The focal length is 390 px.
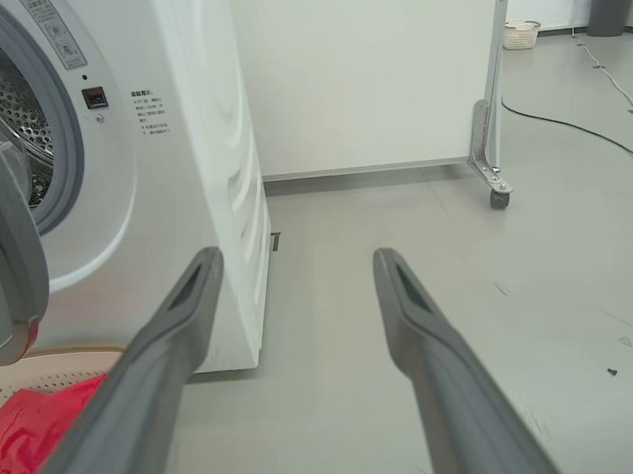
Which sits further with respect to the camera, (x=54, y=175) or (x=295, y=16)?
(x=295, y=16)

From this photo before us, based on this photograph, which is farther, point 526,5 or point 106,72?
point 526,5

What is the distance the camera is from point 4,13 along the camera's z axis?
0.326 m

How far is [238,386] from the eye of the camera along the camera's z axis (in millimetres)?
612

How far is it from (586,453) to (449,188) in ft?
2.486

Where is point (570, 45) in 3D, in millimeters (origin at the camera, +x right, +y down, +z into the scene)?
(1578, -1197, 2545)

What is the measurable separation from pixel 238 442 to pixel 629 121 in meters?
1.651

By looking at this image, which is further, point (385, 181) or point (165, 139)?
point (385, 181)

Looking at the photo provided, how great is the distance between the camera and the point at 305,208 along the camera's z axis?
3.632ft

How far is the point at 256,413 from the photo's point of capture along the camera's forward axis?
571 millimetres

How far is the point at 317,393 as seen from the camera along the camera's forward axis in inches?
23.48

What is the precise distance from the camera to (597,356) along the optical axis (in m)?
0.626

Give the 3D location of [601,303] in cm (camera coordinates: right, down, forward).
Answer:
(50.5, 11.9, 71.8)

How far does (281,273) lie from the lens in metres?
0.859

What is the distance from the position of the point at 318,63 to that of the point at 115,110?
63.9 centimetres

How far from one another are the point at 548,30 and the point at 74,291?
3.537 metres

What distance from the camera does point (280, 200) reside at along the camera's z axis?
1.153 meters

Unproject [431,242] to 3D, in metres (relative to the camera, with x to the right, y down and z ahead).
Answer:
(0.261, 0.012, 0.920)

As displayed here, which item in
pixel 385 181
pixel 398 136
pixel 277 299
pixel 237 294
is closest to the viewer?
pixel 237 294

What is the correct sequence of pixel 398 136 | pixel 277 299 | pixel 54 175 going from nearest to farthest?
pixel 54 175
pixel 277 299
pixel 398 136

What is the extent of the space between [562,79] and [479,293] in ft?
5.499

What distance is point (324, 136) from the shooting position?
3.382ft

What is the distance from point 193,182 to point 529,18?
3368mm
